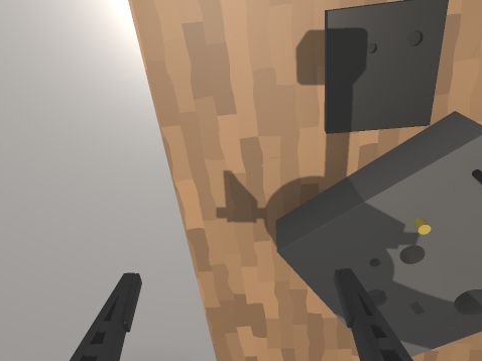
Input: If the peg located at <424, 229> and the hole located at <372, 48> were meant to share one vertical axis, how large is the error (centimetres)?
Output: 10.6 centimeters
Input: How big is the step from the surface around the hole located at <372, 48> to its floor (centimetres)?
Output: 0.5 centimeters
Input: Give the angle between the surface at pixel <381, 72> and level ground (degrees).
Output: 0 deg
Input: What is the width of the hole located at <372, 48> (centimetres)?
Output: 0.6 centimeters
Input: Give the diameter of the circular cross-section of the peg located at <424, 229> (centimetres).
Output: 0.7 centimeters
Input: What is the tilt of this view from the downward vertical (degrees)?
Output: 27 deg
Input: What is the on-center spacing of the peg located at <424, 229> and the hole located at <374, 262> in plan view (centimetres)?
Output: 4.0 centimeters
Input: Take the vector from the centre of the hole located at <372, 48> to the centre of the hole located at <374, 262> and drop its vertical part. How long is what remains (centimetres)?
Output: 13.4 centimeters
